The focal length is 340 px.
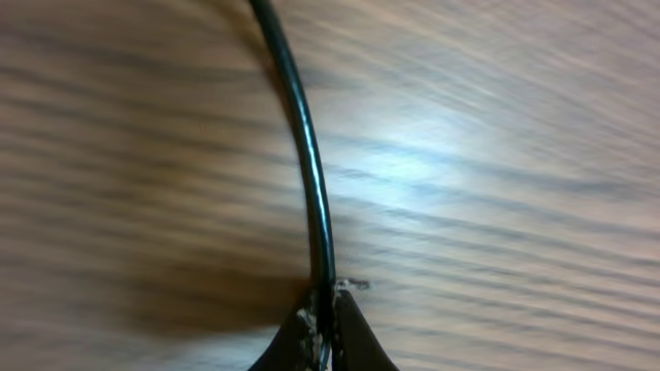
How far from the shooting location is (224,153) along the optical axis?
0.088 metres

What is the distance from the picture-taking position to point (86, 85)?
0.080 m

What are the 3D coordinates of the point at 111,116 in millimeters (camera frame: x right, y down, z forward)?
(-54, -17, 82)

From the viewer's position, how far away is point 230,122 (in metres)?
0.087

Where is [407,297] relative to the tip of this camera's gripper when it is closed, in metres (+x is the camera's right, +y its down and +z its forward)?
(0.025, 0.001, 0.009)

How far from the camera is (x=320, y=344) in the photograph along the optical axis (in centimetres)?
8.3

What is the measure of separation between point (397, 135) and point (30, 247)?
0.098 metres

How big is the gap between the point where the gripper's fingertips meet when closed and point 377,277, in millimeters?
17

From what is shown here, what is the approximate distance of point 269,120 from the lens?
89mm

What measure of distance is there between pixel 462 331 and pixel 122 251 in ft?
0.345

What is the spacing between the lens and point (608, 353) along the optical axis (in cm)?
12.5

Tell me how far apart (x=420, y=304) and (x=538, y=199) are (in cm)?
5.2

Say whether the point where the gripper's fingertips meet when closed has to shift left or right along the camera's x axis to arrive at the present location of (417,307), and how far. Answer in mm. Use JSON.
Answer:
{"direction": "right", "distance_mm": 28}

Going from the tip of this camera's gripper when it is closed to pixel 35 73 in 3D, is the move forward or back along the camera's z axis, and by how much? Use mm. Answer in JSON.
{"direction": "back", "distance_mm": 18}

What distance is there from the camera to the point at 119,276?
0.282 ft

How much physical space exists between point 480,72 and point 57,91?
112mm

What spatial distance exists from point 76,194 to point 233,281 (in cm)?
4.5

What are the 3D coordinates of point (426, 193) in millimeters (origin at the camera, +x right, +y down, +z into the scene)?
(28, 2, 100)

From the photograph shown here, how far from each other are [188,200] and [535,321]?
0.121 metres

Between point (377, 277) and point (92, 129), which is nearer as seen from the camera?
point (92, 129)

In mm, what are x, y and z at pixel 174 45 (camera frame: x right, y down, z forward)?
(-39, -35, 82)

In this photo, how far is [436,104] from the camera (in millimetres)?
98

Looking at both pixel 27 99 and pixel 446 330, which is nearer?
pixel 27 99

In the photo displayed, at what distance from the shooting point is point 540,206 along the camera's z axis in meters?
0.110
